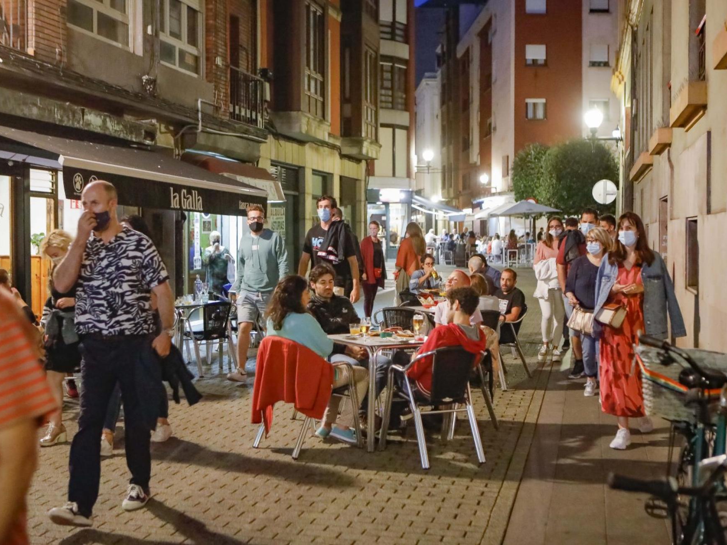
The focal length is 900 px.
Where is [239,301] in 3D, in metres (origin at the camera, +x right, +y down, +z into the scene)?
(-1.52, 0.35, 11.08)

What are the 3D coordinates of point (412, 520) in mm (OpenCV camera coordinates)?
(297, 1499, 5470)

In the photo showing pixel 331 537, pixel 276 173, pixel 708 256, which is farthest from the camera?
pixel 276 173

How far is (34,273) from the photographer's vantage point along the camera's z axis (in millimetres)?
13247

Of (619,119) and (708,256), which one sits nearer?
(708,256)

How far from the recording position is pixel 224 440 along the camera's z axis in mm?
7644

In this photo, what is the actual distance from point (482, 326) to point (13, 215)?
719 centimetres

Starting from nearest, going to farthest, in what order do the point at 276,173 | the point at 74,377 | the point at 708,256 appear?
the point at 708,256 → the point at 74,377 → the point at 276,173

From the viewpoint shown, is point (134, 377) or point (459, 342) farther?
point (459, 342)

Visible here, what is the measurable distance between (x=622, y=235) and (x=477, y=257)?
4.22 metres

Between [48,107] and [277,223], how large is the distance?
10780mm

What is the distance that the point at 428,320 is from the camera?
8.90 m

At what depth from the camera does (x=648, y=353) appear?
4332mm

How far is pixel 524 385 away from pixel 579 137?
37.6 m

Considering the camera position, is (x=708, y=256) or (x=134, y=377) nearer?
(x=134, y=377)

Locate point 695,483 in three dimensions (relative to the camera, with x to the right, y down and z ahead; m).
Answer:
(1.54, 0.98, 4.20)

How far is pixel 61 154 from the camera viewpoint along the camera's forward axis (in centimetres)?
1067

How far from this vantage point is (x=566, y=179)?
144 feet

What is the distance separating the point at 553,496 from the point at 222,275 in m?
10.3

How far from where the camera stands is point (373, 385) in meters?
7.37

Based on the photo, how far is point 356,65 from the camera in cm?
2813

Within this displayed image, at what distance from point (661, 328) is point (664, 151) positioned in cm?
604

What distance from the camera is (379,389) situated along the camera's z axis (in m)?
7.96
